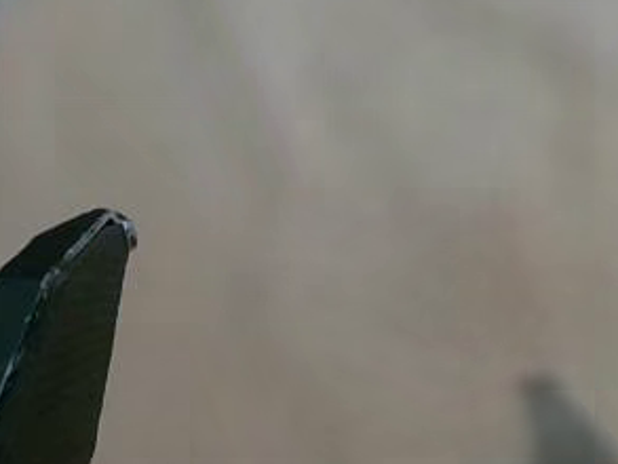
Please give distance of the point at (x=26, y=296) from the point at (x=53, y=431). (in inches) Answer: 0.5
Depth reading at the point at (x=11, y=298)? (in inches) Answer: 3.3
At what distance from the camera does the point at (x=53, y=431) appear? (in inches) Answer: 3.3
